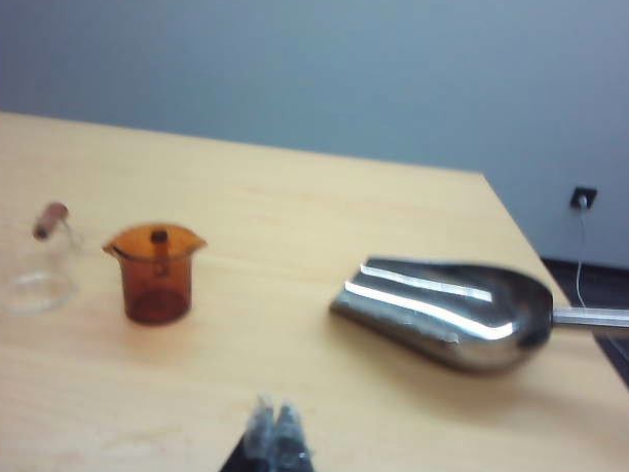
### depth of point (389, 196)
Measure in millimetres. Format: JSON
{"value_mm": 642}

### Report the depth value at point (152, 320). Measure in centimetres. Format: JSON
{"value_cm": 35.5}

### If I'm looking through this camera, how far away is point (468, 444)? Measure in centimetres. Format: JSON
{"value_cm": 28.9}

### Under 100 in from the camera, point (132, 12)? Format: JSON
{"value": true}

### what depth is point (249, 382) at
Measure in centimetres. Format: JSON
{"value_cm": 31.7}

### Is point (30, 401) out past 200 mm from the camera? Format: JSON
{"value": true}

